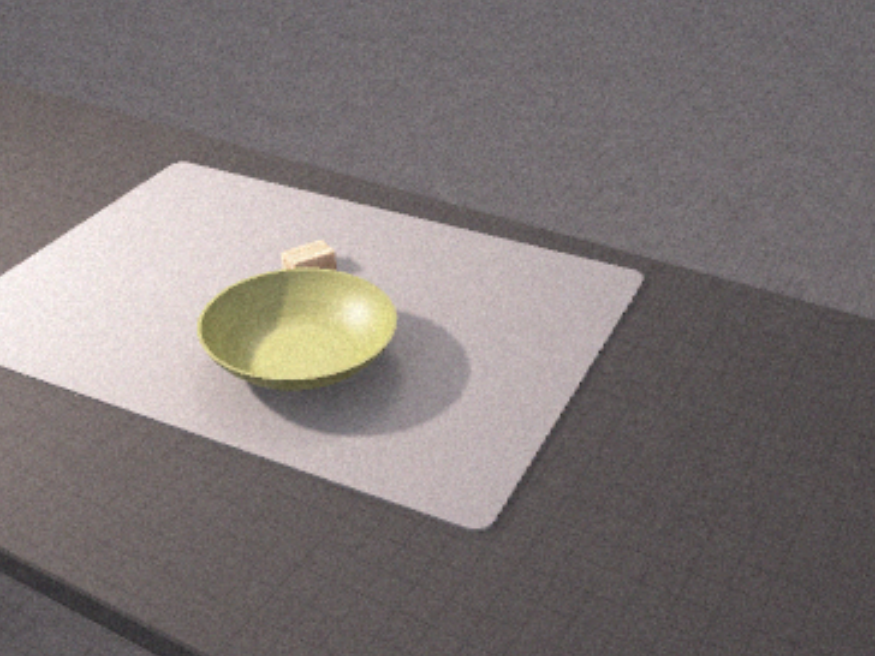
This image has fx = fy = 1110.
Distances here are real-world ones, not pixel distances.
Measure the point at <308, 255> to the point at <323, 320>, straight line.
about 0.09 m
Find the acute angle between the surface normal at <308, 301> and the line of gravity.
about 41°
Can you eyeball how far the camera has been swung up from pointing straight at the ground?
about 56°
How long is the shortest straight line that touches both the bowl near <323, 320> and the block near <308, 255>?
about 0.04 m
